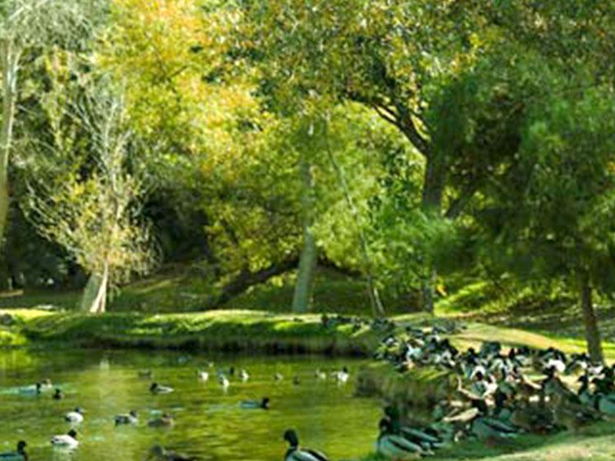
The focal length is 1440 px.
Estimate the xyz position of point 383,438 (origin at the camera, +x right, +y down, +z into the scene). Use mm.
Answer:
(1024, 2810, 19272)

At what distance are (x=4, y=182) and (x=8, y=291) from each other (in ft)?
37.3

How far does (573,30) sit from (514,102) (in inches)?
442

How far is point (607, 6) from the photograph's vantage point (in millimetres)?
20800

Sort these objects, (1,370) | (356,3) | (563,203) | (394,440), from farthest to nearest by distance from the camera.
(1,370) > (563,203) > (356,3) > (394,440)

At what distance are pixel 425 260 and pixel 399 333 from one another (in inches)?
185

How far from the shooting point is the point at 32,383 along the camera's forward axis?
3845 centimetres

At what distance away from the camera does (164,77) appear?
54005 millimetres

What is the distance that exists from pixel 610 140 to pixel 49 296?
1606 inches

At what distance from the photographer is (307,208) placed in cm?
4942

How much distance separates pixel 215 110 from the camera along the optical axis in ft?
174

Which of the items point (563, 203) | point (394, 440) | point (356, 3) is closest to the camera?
point (394, 440)

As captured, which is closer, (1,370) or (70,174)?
(1,370)

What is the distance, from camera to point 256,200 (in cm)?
5389

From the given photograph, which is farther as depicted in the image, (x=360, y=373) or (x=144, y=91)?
(x=144, y=91)

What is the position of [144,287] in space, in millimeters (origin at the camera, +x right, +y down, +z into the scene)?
(-7397, 2600, 65250)

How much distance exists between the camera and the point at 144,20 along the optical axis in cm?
5253

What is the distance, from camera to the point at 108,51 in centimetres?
5493

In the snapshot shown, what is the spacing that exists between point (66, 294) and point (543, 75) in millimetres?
42134

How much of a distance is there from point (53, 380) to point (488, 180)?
13.6 meters

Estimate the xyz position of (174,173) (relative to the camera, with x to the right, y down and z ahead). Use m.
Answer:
(-5.21, -2.25, 56.72)

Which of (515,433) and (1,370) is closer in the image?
(515,433)

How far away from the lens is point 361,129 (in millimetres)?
48637
